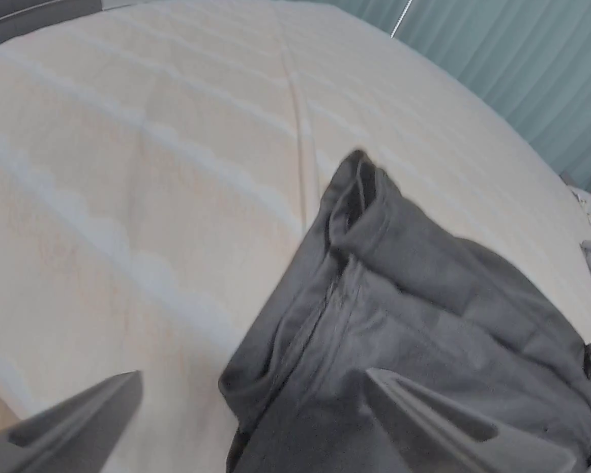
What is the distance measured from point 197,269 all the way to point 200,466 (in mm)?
79

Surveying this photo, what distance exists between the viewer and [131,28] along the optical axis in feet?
0.773

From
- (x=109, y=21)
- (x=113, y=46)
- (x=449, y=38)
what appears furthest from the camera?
(x=449, y=38)

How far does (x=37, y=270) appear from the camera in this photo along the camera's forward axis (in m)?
0.077

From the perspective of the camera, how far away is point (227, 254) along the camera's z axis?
0.397 ft

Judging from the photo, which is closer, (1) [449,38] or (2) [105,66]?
(2) [105,66]

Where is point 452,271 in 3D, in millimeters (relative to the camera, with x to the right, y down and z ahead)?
(106, 22, 166)

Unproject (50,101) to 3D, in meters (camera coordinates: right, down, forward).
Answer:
(-0.172, -0.103, 0.127)

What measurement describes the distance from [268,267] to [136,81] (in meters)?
0.193

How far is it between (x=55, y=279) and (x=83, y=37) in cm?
30.1

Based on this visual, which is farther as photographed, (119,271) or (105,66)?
(105,66)

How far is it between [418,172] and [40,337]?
0.310 metres

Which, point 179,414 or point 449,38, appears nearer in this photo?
point 179,414

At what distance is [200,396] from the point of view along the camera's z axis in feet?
0.269

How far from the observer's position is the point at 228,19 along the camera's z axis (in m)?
0.362

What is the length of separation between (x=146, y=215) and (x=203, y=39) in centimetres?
29.3

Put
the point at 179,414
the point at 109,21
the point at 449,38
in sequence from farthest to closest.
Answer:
the point at 449,38 → the point at 109,21 → the point at 179,414

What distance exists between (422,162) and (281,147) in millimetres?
174

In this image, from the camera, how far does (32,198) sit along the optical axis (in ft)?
0.296

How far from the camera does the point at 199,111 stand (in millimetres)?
180

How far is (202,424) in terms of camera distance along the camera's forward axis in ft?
0.253

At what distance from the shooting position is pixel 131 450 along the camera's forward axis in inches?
2.46

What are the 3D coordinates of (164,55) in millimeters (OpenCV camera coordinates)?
(-127, -191, 219)
